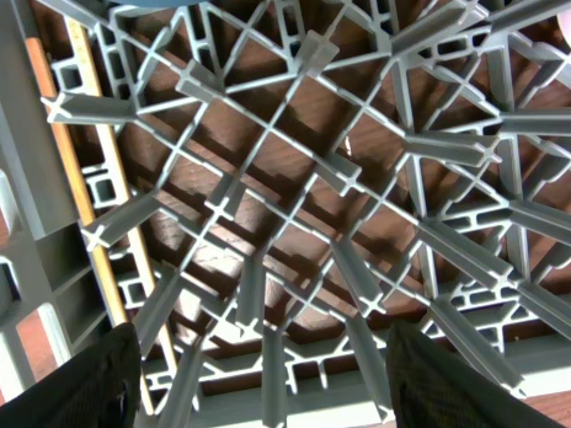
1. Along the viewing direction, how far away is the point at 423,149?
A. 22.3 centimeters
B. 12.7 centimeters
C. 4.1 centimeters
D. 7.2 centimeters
A. 22.3 centimeters
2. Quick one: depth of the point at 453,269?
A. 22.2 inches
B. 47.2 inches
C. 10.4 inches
C. 10.4 inches
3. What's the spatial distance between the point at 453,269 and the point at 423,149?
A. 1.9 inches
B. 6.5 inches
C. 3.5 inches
C. 3.5 inches
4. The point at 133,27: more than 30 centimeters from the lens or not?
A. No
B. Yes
A. No
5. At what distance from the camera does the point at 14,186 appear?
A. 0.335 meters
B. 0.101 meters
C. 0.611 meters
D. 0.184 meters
D. 0.184 meters
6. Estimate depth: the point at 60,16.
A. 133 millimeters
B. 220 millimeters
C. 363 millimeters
B. 220 millimeters
